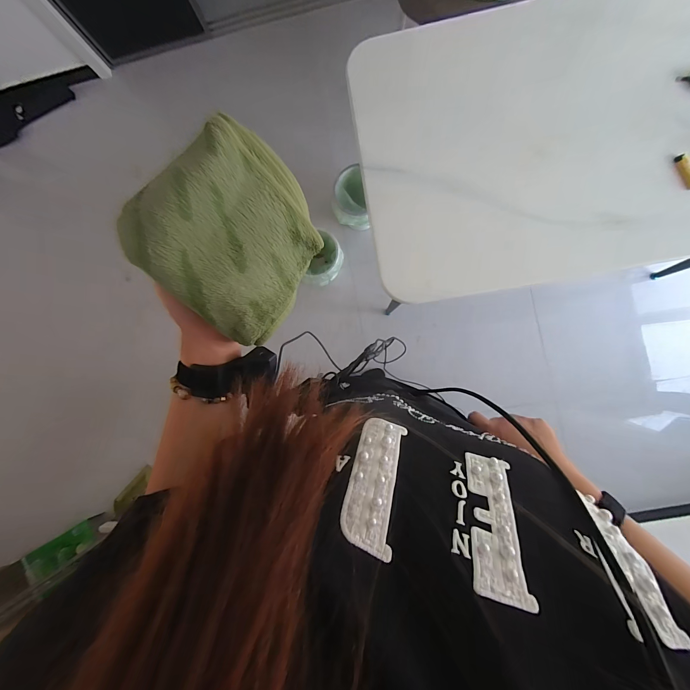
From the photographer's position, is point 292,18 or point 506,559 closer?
point 506,559

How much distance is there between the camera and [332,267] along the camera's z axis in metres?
1.311

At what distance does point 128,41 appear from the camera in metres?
1.548

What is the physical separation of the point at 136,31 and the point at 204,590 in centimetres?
237.5

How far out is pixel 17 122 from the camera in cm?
157.2

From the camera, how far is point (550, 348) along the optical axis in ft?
4.825

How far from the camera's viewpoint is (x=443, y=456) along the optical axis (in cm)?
22.7

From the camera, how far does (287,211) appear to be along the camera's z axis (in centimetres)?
31.7

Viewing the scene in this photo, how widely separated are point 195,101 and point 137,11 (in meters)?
0.387

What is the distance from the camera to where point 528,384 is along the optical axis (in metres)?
1.446

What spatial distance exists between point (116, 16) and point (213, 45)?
42.4 cm

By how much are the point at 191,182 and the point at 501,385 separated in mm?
1526

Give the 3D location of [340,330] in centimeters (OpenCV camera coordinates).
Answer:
(-2.3, -7.3, 155.6)

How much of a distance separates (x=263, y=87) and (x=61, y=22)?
902 millimetres

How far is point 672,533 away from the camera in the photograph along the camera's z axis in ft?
5.403

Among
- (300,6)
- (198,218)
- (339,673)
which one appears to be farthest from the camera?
(300,6)

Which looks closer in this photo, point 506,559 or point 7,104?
point 506,559

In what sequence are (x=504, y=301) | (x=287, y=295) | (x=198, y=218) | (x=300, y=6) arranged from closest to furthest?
(x=198, y=218) → (x=287, y=295) → (x=504, y=301) → (x=300, y=6)

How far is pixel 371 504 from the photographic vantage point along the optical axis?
191 millimetres

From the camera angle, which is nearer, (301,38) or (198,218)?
(198,218)

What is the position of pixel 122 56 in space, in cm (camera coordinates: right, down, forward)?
(-115.1, -149.6, 159.5)

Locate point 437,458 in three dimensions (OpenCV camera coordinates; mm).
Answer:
(68, 83, 225)

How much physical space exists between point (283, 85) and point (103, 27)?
864mm
